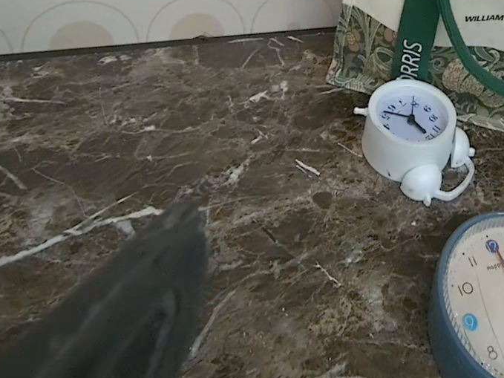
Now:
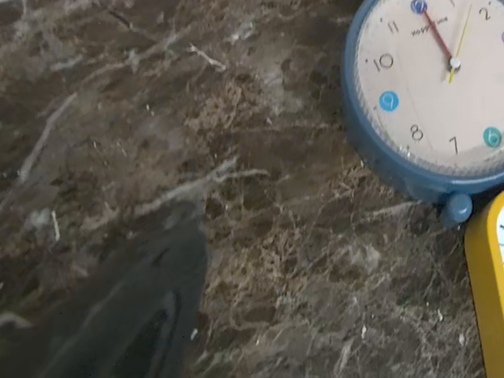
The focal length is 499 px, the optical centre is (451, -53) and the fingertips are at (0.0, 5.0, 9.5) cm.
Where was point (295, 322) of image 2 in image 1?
out of view
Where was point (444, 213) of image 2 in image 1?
out of view
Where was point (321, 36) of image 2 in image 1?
[412, 269]
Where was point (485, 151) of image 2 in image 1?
out of view
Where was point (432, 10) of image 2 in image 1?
[502, 250]
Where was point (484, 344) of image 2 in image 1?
out of view
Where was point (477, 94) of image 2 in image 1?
out of view
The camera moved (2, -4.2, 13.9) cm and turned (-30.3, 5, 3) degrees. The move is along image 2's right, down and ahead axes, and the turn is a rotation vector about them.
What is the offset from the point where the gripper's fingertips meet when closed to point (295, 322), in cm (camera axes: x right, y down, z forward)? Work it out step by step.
Match in image 1: out of view, so can't triangulate
Depth by eye ≈ 22.7 cm
Right of the camera ≈ -7.1 cm
Down from the camera ≈ 16.0 cm
Offset = (right, down, depth) − fingertips = (-7.1, 16.0, 22.7) − (0.0, 5.0, 9.5) = (-7.1, 11.0, 13.2) cm
Between the fingers? no
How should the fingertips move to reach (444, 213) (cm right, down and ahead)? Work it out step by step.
Match in image 1: out of view, so can't triangulate
Depth by eye ≈ 24.3 cm
Right of the camera ≈ -0.3 cm
Down from the camera ≈ 12.1 cm
Offset = (right, down, depth) − fingertips = (-0.3, 12.1, 24.3) − (0.0, 5.0, 9.5) = (-0.3, 7.1, 14.8) cm
Between the fingers? no
